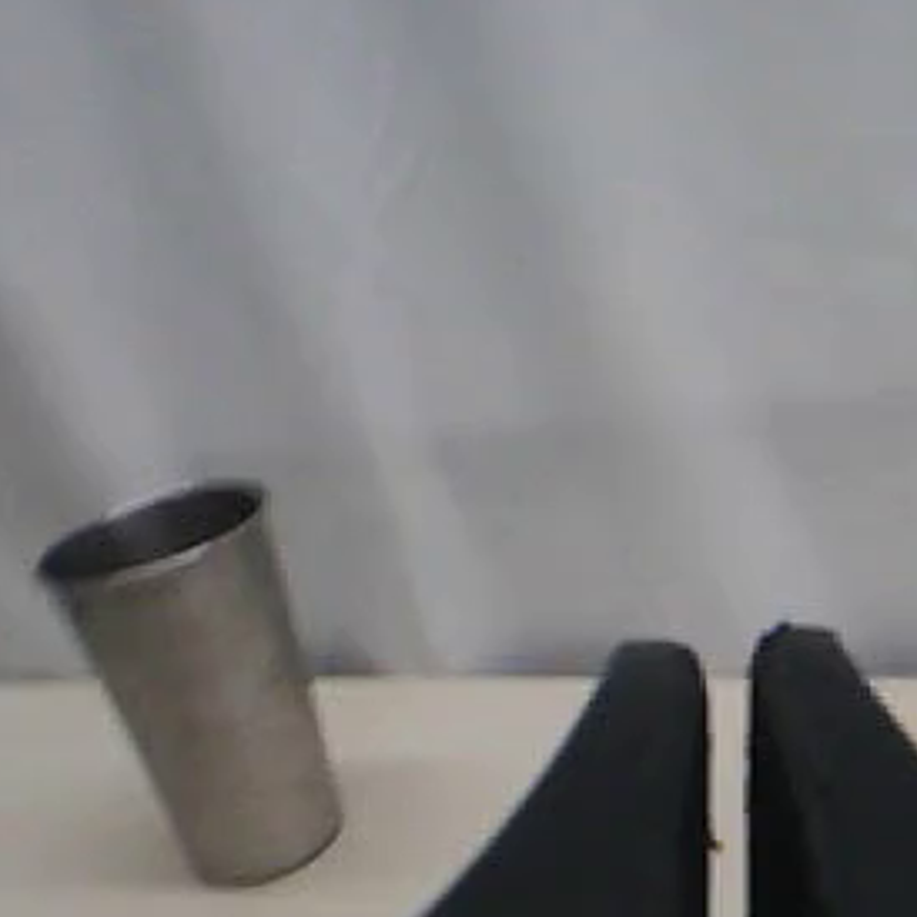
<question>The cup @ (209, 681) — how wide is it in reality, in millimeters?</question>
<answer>Looks like 73 millimeters.</answer>
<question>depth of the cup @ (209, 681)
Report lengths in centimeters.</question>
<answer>Roughly 63.7 centimeters from the viewpoint.</answer>
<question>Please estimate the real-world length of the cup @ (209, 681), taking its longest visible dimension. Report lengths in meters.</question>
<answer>It comes to about 0.163 meters.</answer>
